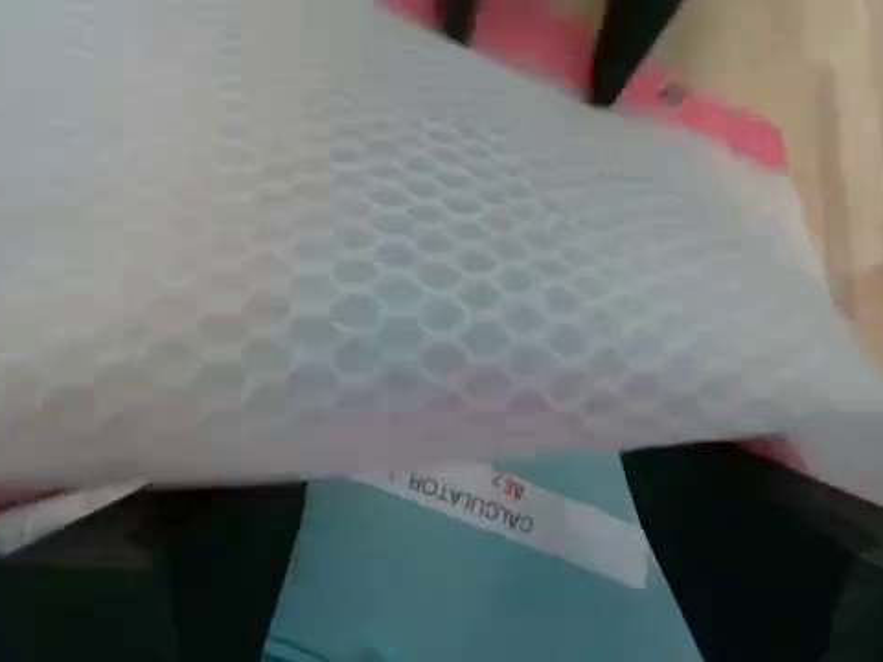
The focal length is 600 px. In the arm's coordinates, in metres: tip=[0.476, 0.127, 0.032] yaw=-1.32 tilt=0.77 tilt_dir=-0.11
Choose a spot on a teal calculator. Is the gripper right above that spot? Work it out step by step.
Teal calculator: pixel (462, 534)
Where the gripper would land: (402, 460)
Gap right in the image ≈ 0.015 m
Gap up in the image ≈ -0.016 m
Image right, in the arm's axes = (cos(yaw), sin(yaw)) = (cos(-1.32), sin(-1.32)) = (0.248, -0.969)
Image up, in the arm's axes = (-sin(yaw), cos(yaw)) = (0.969, 0.248)
Move = gap right · image right + gap up · image up = 0.015 · (0.248, -0.969) + (-0.016) · (0.969, 0.248) = (-0.012, -0.019) m
Goal = tip + move = (0.476, 0.127) + (-0.012, -0.019) = (0.464, 0.108) m
Length of the move = √((-0.012)² + (-0.019)²) = 0.022 m
Lined up (within 0.02 m)? 0.022 ≥ 0.02, so no
